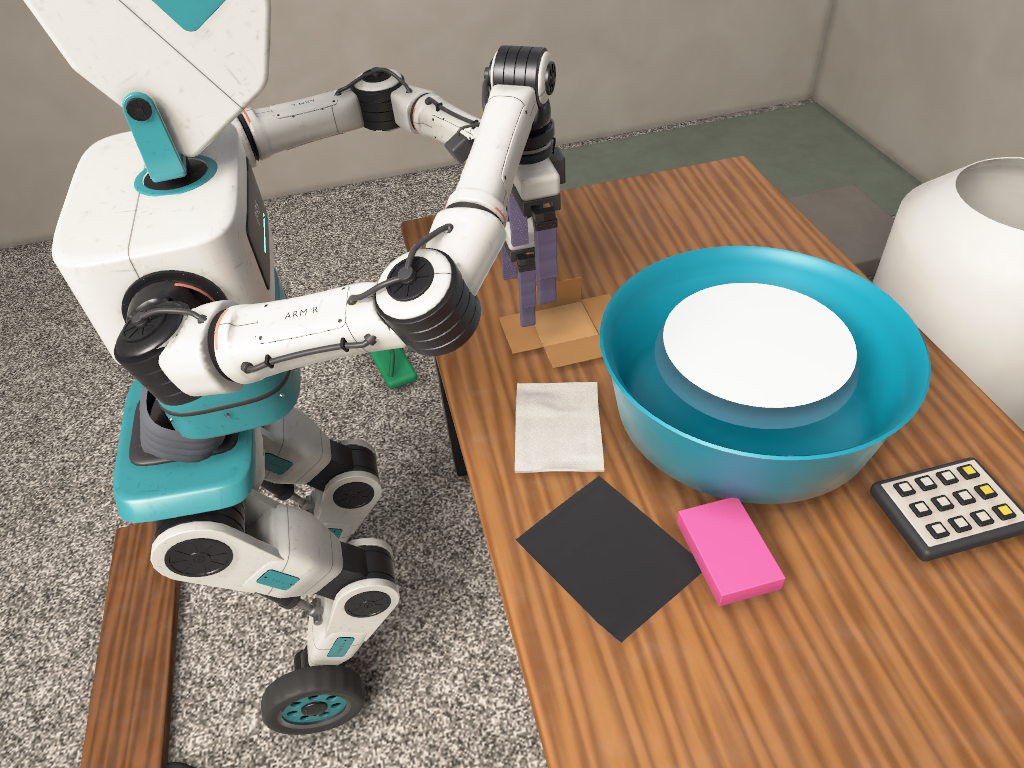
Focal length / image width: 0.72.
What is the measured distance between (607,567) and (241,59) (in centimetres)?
75.1

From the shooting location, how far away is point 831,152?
10.402 ft

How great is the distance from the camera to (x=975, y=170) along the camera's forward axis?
1999mm

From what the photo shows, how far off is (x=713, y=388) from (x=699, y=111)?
2.838 meters

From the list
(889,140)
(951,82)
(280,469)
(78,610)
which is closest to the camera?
(280,469)

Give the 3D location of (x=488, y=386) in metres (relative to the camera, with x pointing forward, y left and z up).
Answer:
(1.211, 0.038, -0.004)

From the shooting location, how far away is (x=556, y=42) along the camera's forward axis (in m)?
3.054

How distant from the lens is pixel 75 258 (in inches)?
31.95

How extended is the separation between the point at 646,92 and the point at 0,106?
2.559 metres

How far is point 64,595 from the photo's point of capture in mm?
1882

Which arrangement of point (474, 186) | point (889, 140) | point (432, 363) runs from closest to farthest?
point (474, 186), point (432, 363), point (889, 140)

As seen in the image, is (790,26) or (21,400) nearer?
(21,400)

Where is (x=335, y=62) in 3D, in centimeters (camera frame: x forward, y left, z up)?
(289.0, 68.9, 125.6)

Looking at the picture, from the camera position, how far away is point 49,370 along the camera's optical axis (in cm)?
250.0

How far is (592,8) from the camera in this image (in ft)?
9.833

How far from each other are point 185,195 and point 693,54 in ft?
9.516

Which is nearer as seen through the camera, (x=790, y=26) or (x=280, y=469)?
(x=280, y=469)

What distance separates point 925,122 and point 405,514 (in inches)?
98.12

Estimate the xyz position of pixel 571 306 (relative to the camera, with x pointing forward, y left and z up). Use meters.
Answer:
(1.337, -0.107, 0.140)

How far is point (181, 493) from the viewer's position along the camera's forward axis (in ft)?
3.628

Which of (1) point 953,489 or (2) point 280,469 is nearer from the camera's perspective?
(1) point 953,489

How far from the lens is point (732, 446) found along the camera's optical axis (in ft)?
3.528

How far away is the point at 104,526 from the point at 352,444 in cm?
93.4
